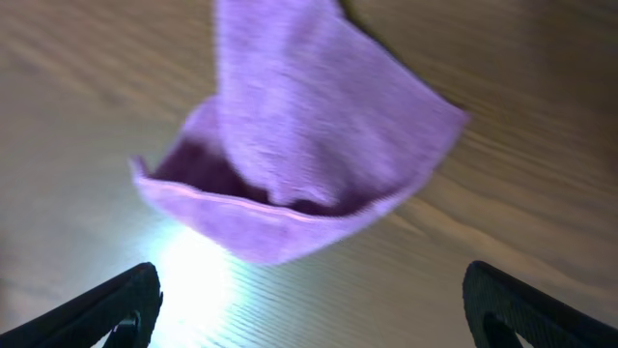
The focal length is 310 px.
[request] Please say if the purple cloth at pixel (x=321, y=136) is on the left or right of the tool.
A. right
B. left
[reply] A
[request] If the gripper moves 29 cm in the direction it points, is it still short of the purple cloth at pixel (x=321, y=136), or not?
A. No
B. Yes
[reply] A
